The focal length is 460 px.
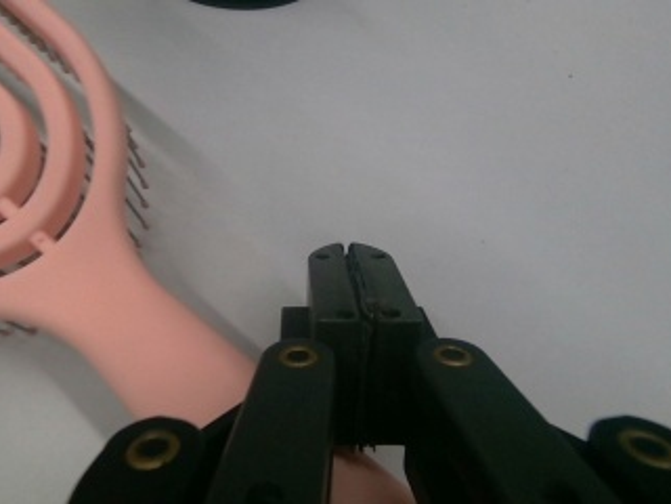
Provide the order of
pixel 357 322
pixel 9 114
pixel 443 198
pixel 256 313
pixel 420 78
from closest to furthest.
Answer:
1. pixel 357 322
2. pixel 9 114
3. pixel 256 313
4. pixel 443 198
5. pixel 420 78

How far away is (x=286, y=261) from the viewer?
124 mm

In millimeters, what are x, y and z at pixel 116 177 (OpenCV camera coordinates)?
(-47, -16, 94)

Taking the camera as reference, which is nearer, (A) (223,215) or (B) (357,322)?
(B) (357,322)

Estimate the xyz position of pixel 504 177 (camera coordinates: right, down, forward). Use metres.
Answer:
(0.054, -0.024, 0.150)

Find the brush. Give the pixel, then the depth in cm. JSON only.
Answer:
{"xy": [1, 211], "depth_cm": 8.6}

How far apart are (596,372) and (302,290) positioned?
0.263 ft

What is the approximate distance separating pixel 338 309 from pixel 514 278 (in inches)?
3.11

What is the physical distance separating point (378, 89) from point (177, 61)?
70 millimetres

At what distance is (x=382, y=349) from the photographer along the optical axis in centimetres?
7.0

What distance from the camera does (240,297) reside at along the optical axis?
118 millimetres

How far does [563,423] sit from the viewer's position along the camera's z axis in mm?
116

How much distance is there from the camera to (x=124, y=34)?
0.506 ft

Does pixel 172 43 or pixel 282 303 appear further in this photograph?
pixel 172 43

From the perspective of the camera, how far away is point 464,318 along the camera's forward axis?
125mm

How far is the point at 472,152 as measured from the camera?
0.502 feet

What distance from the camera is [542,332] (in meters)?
0.126

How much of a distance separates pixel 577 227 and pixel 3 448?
16.3 centimetres
